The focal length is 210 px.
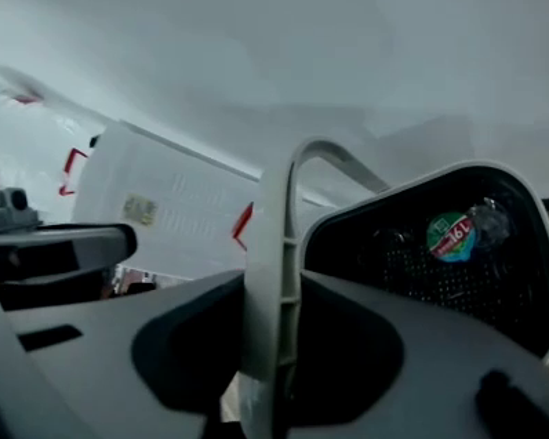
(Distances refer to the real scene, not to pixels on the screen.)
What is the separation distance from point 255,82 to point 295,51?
0.060 meters

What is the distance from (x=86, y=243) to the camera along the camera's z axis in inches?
4.00

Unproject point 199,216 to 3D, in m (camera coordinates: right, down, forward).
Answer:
(-0.170, -0.004, 0.461)

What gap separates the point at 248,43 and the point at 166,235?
0.404 meters

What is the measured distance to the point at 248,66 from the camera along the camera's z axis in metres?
0.158

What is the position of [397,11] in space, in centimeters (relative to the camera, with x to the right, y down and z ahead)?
(8.0, -12.2, 7.6)

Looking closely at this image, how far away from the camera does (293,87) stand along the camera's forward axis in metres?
0.175

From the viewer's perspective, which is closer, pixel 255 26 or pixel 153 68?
pixel 255 26

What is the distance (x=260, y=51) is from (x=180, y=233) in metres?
0.401

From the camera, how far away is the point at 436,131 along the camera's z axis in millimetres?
184

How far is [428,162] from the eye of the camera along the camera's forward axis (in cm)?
25.3

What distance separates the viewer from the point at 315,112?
0.687 feet

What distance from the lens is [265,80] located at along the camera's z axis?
0.568 ft

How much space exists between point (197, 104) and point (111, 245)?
0.702ft

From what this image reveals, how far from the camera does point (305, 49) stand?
0.412ft

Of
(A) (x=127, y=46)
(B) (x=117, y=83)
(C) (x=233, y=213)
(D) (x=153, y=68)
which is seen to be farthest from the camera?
(C) (x=233, y=213)

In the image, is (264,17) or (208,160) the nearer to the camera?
(264,17)
